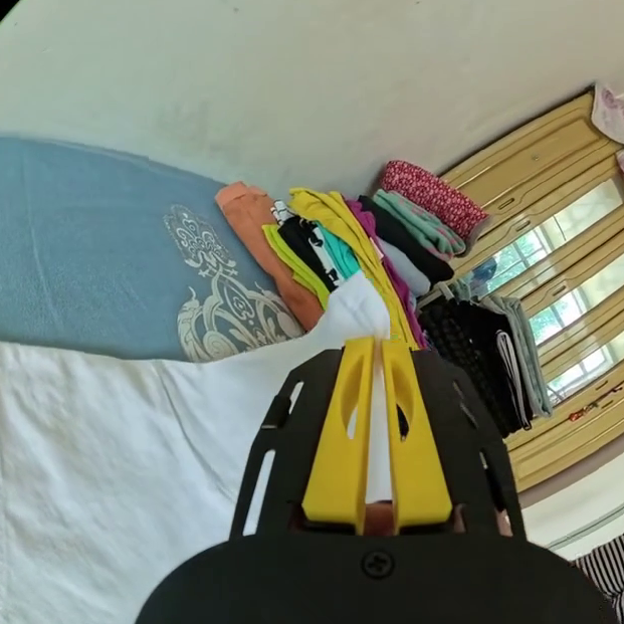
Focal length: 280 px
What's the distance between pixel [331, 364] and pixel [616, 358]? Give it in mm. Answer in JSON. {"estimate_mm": 2063}
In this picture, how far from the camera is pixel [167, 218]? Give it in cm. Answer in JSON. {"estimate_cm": 41.7}
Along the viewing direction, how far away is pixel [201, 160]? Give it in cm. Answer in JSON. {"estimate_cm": 55.9}
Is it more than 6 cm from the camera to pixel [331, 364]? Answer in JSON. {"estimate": true}
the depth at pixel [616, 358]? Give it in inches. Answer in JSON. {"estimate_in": 40.4}
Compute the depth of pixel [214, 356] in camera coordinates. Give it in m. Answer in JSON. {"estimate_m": 0.339}
